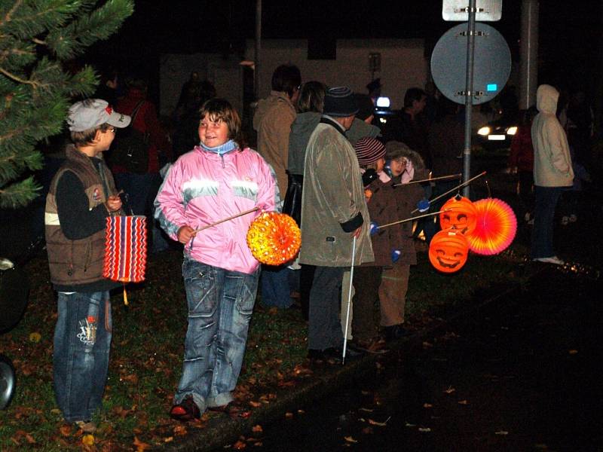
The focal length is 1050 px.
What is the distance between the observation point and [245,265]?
673cm

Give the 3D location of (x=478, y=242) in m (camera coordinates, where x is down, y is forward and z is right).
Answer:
(0.15, 9.52, 1.61)

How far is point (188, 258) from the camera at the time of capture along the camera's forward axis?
6.73 metres

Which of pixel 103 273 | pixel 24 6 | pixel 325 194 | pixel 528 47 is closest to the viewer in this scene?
pixel 24 6

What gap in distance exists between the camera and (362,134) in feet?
28.7

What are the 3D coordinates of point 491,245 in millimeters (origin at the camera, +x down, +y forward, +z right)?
(180, 9469, 1719)

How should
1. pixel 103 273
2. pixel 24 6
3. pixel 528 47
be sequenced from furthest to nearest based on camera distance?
1. pixel 528 47
2. pixel 103 273
3. pixel 24 6

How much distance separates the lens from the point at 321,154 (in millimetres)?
7938

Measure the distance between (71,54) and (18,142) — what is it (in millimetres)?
459

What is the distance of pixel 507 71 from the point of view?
1116cm

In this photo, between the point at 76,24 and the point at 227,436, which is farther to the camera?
the point at 227,436

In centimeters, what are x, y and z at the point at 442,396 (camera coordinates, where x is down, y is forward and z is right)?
(127, 778, 104)

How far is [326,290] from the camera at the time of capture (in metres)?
8.35

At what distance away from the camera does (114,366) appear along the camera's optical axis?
26.5 feet

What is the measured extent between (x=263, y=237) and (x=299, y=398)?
5.46ft

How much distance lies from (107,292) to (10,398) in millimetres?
1045

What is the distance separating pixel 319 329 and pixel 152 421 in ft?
6.76

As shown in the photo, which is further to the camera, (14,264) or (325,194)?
(325,194)

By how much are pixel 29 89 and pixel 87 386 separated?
232 cm

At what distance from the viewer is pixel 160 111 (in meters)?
53.6

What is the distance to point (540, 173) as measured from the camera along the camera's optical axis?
1342cm

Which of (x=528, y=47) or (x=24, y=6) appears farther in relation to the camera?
(x=528, y=47)

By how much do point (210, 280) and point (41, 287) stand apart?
4.92 metres
